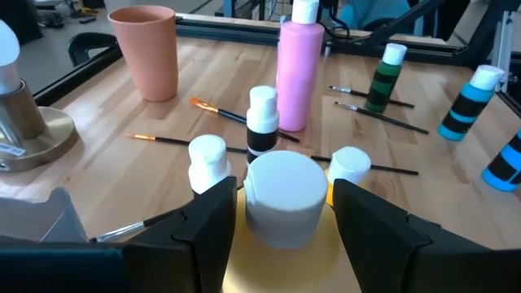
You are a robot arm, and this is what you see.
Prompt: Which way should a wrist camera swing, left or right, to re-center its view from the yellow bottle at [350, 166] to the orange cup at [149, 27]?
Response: left

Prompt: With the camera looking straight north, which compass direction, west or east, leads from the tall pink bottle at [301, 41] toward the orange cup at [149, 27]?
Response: west

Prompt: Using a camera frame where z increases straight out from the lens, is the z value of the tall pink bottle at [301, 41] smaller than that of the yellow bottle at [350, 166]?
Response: no

